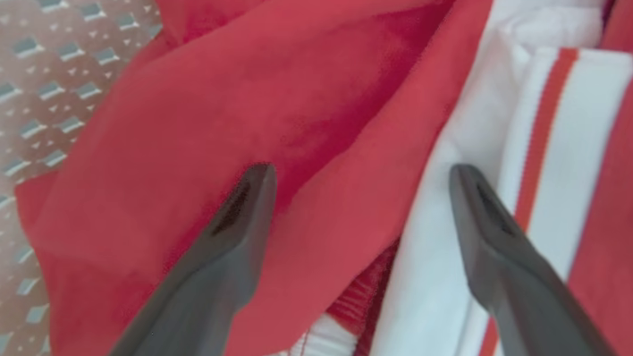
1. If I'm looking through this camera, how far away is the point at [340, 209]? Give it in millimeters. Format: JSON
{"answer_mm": 109}
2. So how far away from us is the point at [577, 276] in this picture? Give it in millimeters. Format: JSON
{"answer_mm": 97}
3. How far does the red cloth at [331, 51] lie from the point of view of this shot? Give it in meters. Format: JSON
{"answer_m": 0.110}
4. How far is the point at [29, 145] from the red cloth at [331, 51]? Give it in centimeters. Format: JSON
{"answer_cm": 8.0}
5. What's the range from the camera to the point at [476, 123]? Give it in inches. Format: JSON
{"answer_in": 4.0}
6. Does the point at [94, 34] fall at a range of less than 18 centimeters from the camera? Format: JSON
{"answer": true}
